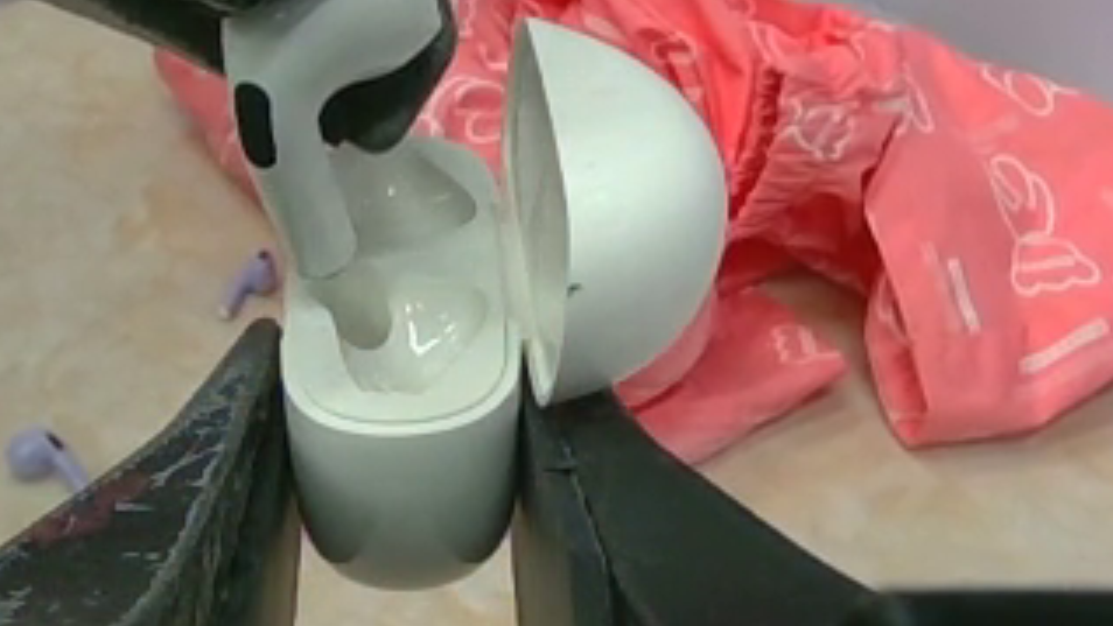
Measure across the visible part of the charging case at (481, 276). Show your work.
Physical size ≈ 4.7 cm
Endpoints: (297, 486), (656, 79)
Apparent size = √((656 - 297)² + (486 - 79)²) = 543 px
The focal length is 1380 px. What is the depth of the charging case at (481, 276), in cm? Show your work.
Distance from the camera = focal length × physical size / apparent size = 1380 × 4.7 / 543 = 11.9 cm
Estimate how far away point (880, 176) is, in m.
0.505
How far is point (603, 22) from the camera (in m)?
0.564
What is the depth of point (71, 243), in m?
0.540
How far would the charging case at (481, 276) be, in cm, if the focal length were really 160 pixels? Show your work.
Distance from the camera = focal length × physical size / apparent size = 160 × 4.7 / 543 = 1.4 cm
